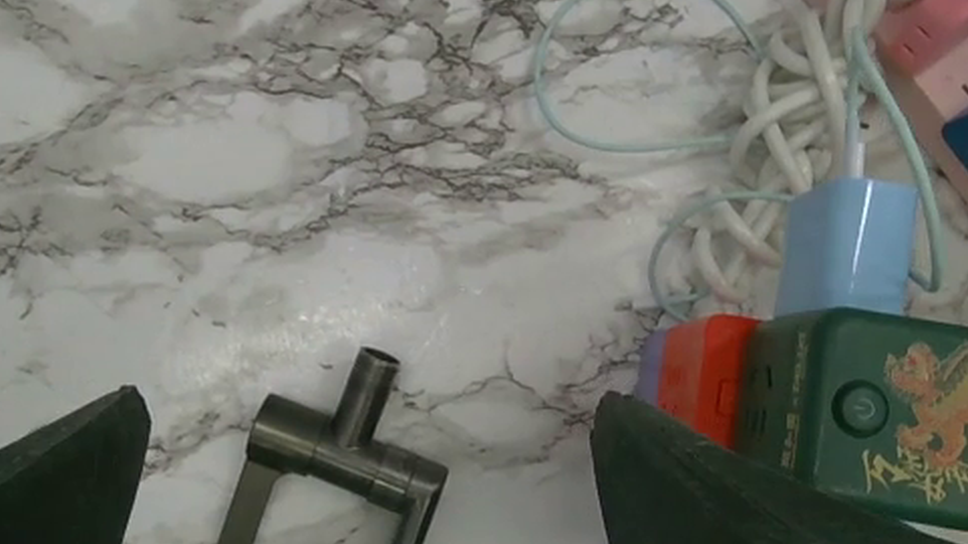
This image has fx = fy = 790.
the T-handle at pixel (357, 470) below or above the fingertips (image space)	Below
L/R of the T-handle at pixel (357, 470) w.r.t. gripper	Left
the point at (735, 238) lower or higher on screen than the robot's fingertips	Higher
